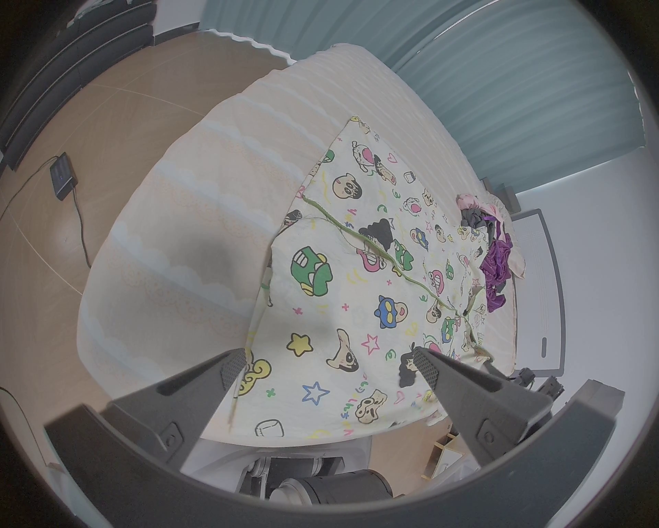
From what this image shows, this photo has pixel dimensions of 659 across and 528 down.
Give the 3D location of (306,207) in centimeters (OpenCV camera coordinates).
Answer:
(-2.4, -6.0, 18.2)

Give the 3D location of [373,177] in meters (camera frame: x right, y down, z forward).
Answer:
(0.069, -0.135, 0.258)

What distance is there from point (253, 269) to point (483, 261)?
671mm

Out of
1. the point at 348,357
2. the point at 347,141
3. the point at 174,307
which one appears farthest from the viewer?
the point at 347,141

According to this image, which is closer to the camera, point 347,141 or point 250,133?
point 250,133

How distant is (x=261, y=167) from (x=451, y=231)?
431 mm

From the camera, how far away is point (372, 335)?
18.5 cm

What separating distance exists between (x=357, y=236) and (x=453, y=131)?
173.1cm

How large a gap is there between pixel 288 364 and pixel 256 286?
73 mm

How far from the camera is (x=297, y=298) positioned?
14.9 cm

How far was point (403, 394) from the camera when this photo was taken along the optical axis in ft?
0.665

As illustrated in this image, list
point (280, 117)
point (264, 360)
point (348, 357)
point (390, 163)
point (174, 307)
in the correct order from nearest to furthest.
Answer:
point (174, 307) → point (264, 360) → point (348, 357) → point (280, 117) → point (390, 163)

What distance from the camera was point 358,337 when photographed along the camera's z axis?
177mm

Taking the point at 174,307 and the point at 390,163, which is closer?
the point at 174,307

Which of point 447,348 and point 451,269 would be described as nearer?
point 447,348

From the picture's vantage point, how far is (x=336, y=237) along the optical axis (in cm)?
18.3

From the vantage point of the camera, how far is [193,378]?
0.161ft

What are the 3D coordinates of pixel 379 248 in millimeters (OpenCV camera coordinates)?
(61, -19, 214)

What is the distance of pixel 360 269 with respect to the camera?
190mm

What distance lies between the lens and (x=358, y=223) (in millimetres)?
210

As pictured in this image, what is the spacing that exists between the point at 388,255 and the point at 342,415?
0.193 metres

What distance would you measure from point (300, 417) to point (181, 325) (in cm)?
13.0

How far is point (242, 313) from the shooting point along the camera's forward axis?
132mm
